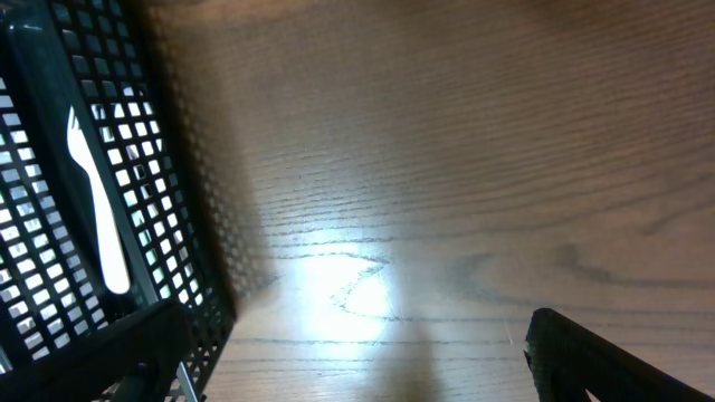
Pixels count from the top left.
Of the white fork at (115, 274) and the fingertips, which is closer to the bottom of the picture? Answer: The fingertips
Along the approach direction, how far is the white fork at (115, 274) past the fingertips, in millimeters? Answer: About 169 mm
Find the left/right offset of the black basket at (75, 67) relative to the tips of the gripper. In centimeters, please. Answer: Left by 13.8 cm
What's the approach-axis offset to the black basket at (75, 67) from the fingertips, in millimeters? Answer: About 114 mm
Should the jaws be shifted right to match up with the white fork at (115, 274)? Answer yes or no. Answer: No
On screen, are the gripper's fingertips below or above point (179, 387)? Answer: Above
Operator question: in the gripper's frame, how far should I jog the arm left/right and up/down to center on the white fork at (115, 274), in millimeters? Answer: Left by 196 mm; down by 107 mm
